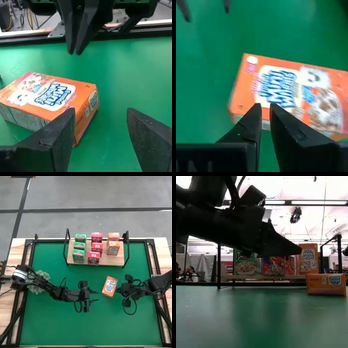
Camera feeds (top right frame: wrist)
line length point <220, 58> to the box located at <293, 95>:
0.122 m
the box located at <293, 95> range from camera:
0.158 m
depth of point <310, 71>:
0.175 m
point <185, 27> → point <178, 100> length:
0.129 m
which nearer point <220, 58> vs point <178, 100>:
Point <178, 100>
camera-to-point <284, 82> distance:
0.165 m
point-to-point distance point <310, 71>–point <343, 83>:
0.037 m
